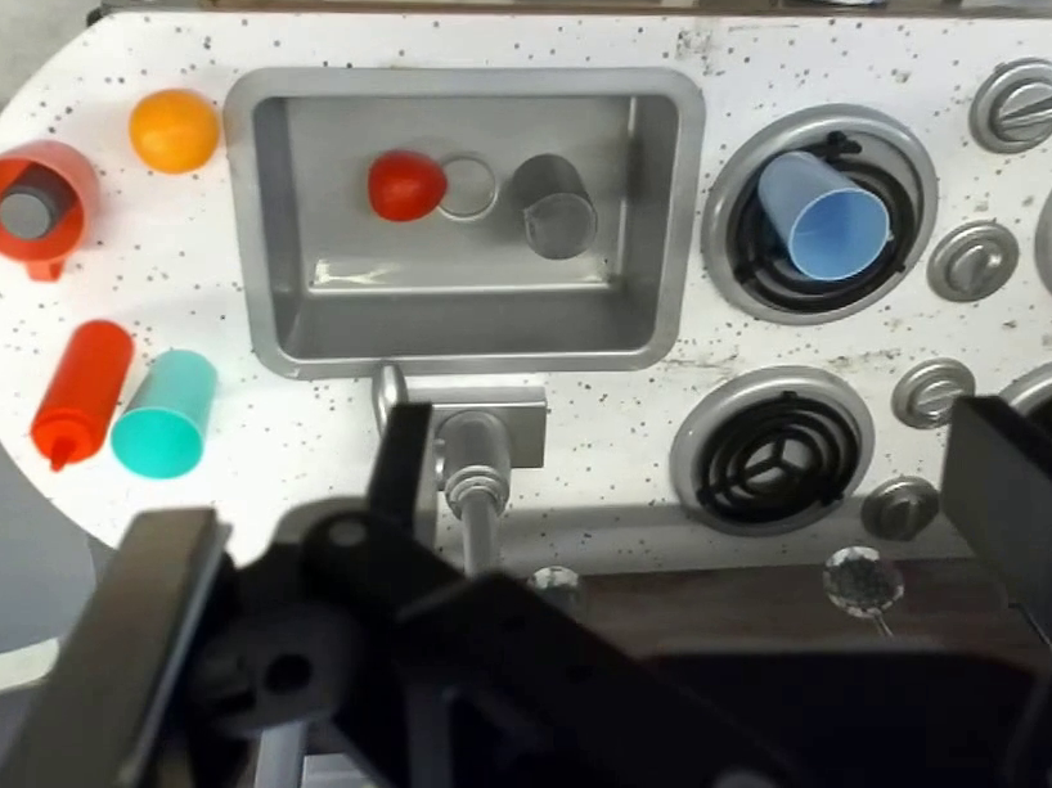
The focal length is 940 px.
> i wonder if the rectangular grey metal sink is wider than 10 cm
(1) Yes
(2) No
(1)
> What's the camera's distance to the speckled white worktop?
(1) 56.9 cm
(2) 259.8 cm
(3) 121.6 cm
(1)
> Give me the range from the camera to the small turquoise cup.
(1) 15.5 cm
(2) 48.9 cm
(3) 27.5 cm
(2)
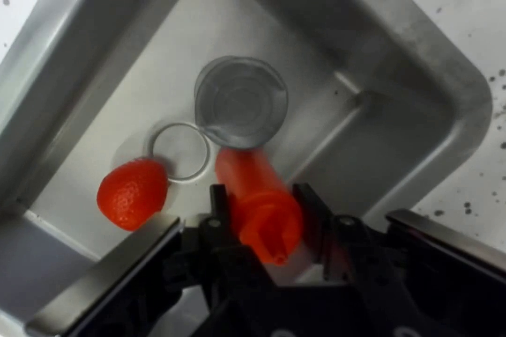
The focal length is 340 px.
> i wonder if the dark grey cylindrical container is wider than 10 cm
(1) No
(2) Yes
(1)
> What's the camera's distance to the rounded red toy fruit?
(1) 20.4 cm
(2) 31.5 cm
(1)
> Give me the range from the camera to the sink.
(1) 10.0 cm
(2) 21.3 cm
(2)
